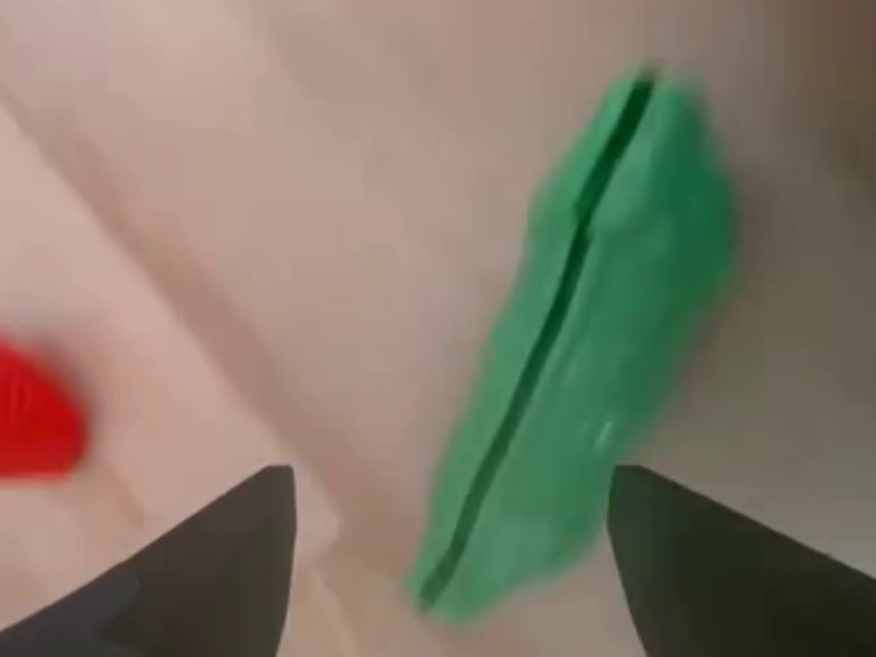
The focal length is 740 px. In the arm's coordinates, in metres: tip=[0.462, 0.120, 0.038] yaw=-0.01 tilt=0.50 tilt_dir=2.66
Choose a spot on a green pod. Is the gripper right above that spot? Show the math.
Green pod: at (582, 336)
Going straight down, the gripper lands at: (499, 461)
Error right in the image ≈ 0.012 m
Error up in the image ≈ 0.021 m
Image right, in the arm's axes = (cos(yaw), sin(yaw)) = (cos(-0.01), sin(-0.01)) = (1.000, -0.010)
Image up, in the arm's axes = (-sin(yaw), cos(yaw)) = (0.010, 1.000)
Move = error right * image right + error up * image up = 0.012 * (1.000, -0.010) + 0.021 * (0.010, 1.000) = (0.012, 0.021) m
New position = tip + move = (0.462, 0.120) + (0.012, 0.021) = (0.474, 0.141) m
Length of the move = sqrt(0.012^2 + 0.021^2) = 0.024 m
Lined up (within 0.02 m)? 0.024 >= 0.02, so no
